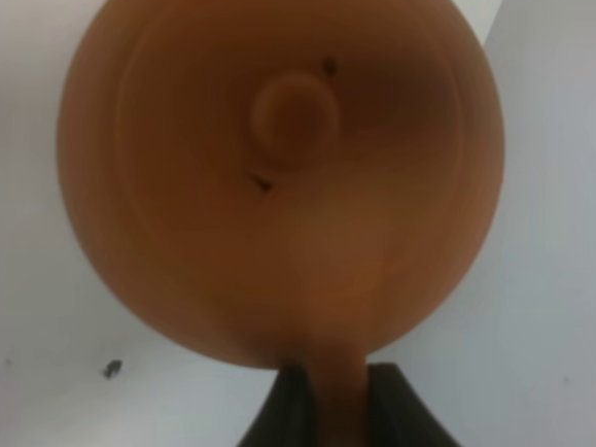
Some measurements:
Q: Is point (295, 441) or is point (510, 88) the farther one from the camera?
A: Point (510, 88) is the more distant one.
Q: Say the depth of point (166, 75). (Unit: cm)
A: Close to 17.5 centimetres.
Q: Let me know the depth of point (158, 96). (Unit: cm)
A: The depth is 17.5 centimetres.
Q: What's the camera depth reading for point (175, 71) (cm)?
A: It's about 17.5 centimetres away.
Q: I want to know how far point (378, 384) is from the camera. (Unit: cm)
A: The camera is 10.4 centimetres from point (378, 384).
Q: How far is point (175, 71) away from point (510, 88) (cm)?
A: Around 26.4 centimetres, point to point.
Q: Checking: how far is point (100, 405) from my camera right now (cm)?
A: Depth: 22.9 centimetres.
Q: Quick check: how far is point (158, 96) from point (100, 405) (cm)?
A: approx 11.9 centimetres
